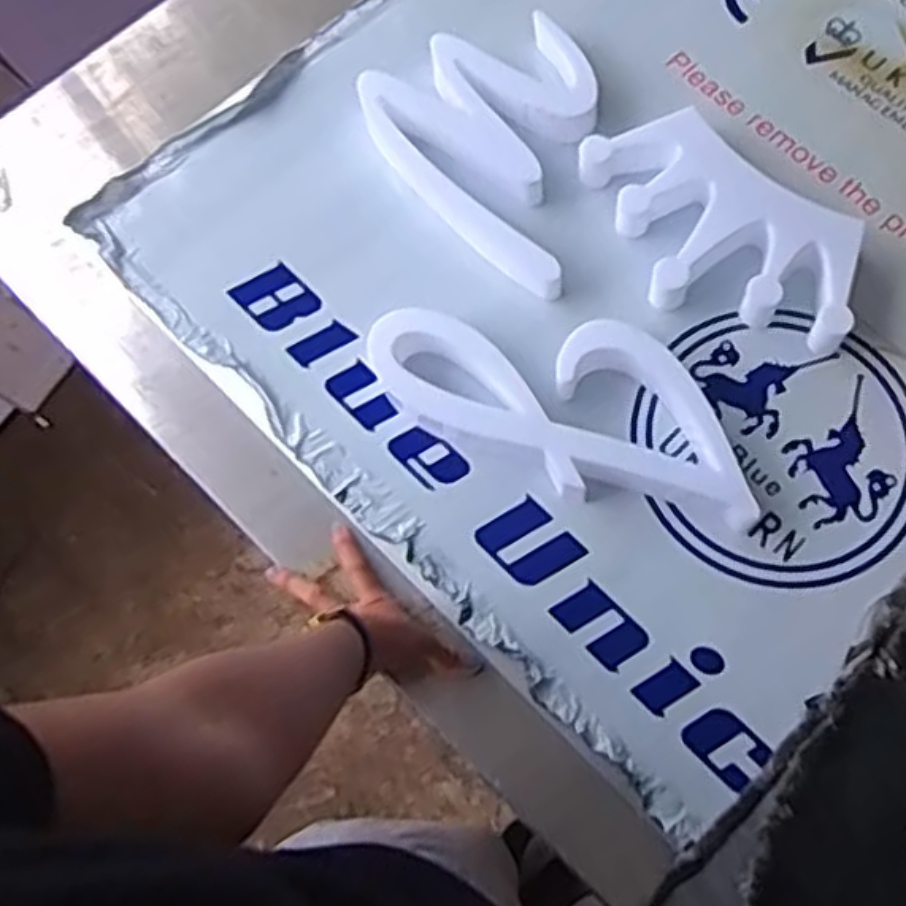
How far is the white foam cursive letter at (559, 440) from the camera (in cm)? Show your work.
Opposite edges: (367, 362), (725, 433)
Actual span ≈ 30.1 cm
Span in the image = sqrt((725 - 367)^2 + (433 - 362)^2) = 365 px
Focal length ≈ 930 px
Depth = focal length * actual span / span in the image = 930 * 30.1 / 365 = 76.7 cm
